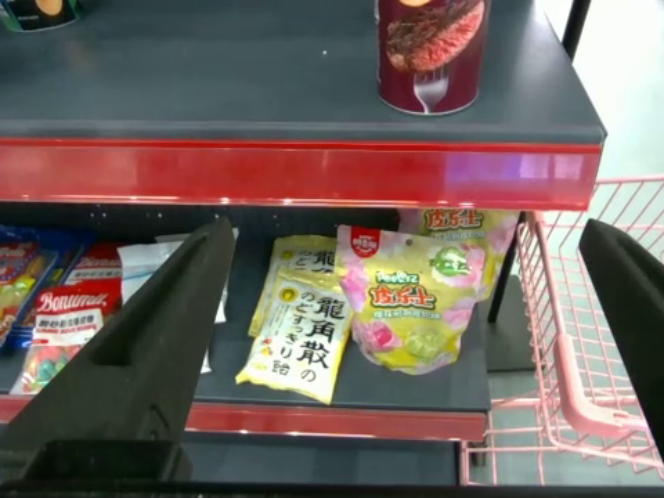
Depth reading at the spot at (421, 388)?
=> 59.7 centimetres
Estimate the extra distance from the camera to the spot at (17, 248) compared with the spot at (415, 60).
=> 53.4 centimetres
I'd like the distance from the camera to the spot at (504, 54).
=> 32.2 centimetres
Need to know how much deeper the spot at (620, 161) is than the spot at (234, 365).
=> 106.0 centimetres
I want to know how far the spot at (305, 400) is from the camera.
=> 59.4 centimetres
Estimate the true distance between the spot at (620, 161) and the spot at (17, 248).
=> 192.0 centimetres
